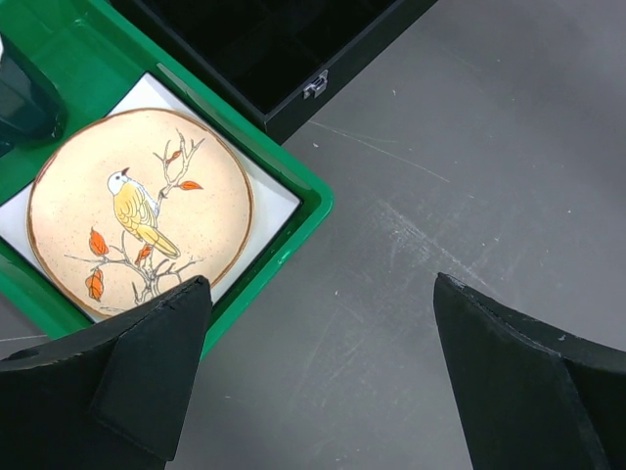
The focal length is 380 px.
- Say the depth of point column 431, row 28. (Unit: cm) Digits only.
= 46.0
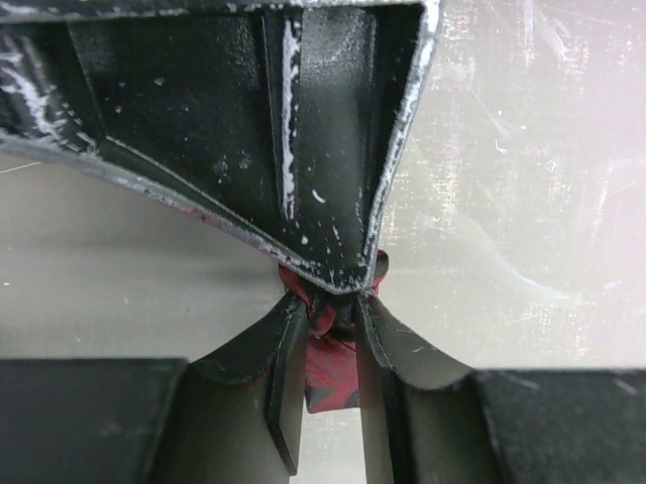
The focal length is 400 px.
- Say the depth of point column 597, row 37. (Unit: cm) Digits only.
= 17.7
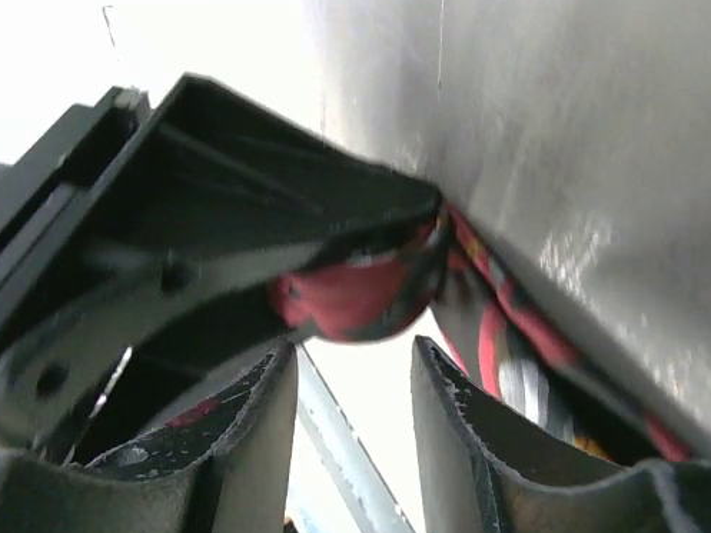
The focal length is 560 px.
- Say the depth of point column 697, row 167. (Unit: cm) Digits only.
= 9.3
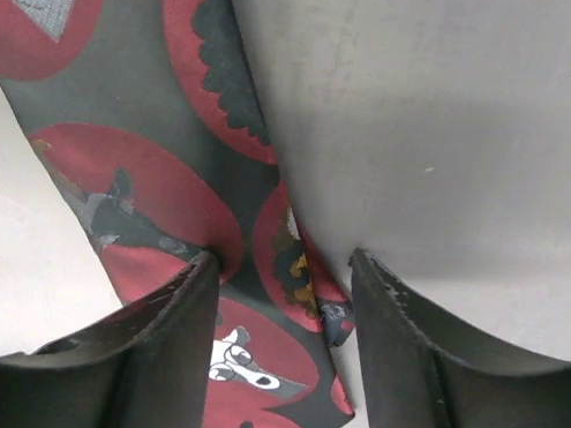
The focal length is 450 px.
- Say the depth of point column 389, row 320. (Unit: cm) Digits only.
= 9.4
